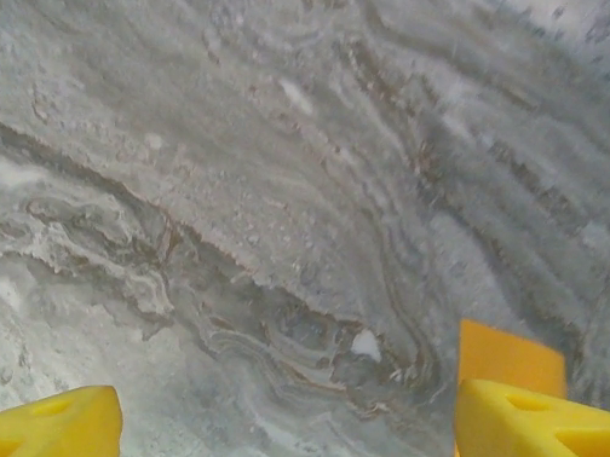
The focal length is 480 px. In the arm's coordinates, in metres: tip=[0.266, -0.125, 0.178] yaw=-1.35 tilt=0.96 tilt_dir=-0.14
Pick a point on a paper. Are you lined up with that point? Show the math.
Paper: pixel (505, 363)
Where the gripper would land, going straight down: (132, 430)
Error right in the image ≈ 0.253 m
Error up in the image ≈ 0.048 m
Image right, in the arm's axes = (cos(yaw), sin(yaw)) = (cos(-1.35), sin(-1.35)) = (0.219, -0.976)
Image up, in the arm's axes = (-sin(yaw), cos(yaw)) = (0.976, 0.219)
Move = error right * image right + error up * image up = 0.253 * (0.219, -0.976) + 0.048 * (0.976, 0.219) = (0.102, -0.236) m
Goal = tip + move = (0.266, -0.125) + (0.102, -0.236) = (0.368, -0.361) m
Distance to move = sqrt(0.102^2 + (-0.236)^2) = 0.257 m
Lined up (within 0.02 m)? 0.257 >= 0.02, so no
